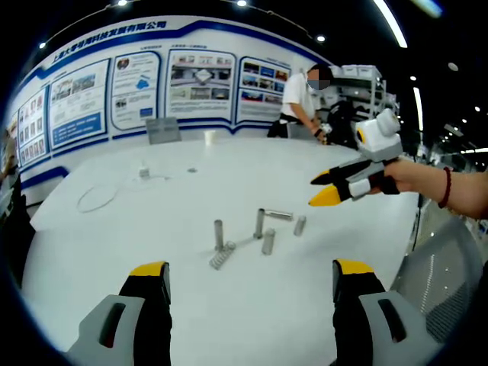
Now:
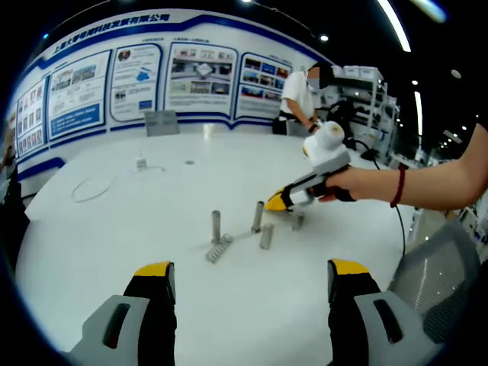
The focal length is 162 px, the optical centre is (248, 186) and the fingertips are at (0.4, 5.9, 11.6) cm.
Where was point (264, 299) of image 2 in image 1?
[266, 303]
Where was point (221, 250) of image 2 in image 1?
[225, 257]
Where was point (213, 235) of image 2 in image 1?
[216, 242]
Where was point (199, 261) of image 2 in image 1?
[202, 267]
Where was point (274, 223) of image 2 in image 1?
[275, 229]
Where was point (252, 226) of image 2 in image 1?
[254, 232]
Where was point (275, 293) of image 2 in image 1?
[278, 298]
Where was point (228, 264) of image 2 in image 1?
[231, 271]
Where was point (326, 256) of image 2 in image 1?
[330, 258]
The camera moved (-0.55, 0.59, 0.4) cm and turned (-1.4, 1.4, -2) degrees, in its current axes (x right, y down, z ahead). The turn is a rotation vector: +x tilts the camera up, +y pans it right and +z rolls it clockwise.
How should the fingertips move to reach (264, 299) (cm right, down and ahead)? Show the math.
Match in image 1: (266, 303)
Lens distortion: too large to triangulate
Estimated depth ~ 16.2 cm
Right of the camera ~ 1.9 cm
Down from the camera ~ 13.7 cm
From the fingertips = (right, down, depth) - fingertips = (1.9, 13.7, 16.2) - (0.4, 5.9, 11.6) = (1.5, 7.8, 4.6) cm
Between the fingers? no
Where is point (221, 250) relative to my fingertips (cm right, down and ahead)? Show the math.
Match in image 1: (225, 257)
Lens distortion: small
Corrected for the turn = (225, 257) rotated by (1.4, -1.4, 2) degrees = (219, 252)
Disparity in x = 219 - 221 = -2 px, too small to triangulate
Estimated depth ~ 22.4 cm
Right of the camera ~ -3.9 cm
Down from the camera ~ 9.5 cm
From the fingertips = (right, down, depth) - fingertips = (-3.9, 9.5, 22.4) - (0.4, 5.9, 11.6) = (-4.3, 3.6, 10.8) cm
Between the fingers? no
